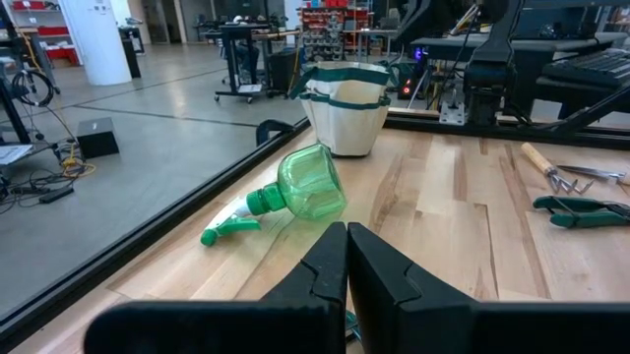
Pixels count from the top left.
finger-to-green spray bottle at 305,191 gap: 0.26 metres.
